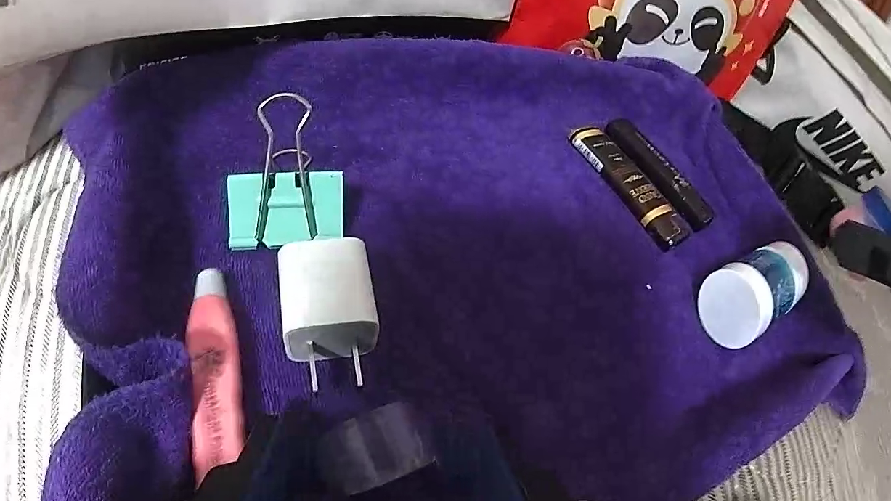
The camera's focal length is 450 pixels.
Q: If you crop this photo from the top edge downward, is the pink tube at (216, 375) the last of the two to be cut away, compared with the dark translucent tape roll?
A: no
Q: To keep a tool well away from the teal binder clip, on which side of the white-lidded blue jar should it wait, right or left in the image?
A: right
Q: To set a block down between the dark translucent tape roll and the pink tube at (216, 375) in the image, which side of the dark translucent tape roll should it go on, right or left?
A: left
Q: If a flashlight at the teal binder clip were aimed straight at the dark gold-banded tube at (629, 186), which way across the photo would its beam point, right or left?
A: right
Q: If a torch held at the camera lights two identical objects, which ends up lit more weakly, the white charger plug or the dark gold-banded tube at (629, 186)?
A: the dark gold-banded tube
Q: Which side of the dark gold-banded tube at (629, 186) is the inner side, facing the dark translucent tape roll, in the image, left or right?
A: left
